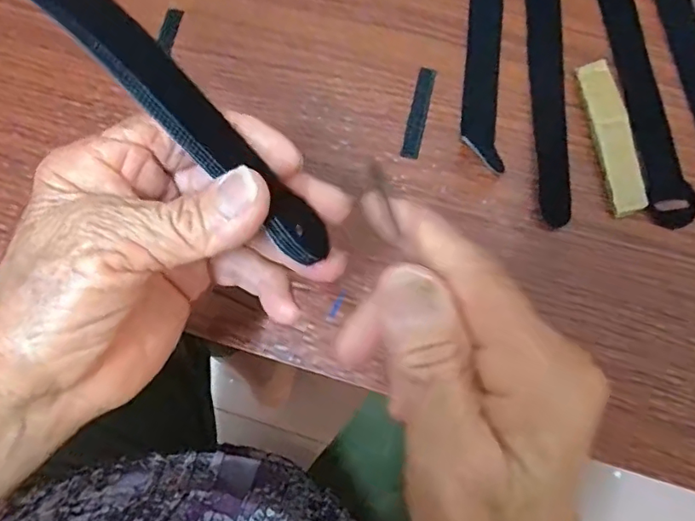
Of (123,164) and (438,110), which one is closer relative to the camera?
(123,164)

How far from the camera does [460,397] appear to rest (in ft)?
0.48

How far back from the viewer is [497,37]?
0.31 meters

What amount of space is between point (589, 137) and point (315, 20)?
17.0 cm

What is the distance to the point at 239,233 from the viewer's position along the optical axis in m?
0.17

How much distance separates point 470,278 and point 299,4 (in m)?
0.24

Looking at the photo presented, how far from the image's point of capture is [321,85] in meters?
0.31

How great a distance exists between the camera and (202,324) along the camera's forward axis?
0.908ft

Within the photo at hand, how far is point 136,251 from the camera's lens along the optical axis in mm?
167

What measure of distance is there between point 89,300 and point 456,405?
0.11m

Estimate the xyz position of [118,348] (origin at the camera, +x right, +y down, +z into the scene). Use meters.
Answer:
(-0.077, 0.030, 0.182)

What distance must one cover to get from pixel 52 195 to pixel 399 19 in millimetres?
228

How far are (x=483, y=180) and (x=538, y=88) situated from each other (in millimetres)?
61

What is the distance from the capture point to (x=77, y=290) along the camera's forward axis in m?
0.16

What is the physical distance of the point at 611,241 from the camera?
287mm

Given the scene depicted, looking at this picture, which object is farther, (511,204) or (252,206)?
(511,204)

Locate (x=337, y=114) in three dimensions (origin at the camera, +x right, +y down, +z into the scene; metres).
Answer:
(-0.006, -0.083, 0.307)

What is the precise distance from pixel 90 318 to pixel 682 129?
30.3 centimetres

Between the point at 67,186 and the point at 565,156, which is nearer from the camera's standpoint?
the point at 67,186

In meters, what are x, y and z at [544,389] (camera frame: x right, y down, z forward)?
(0.050, 0.033, 0.138)

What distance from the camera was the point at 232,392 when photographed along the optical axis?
30.36 inches
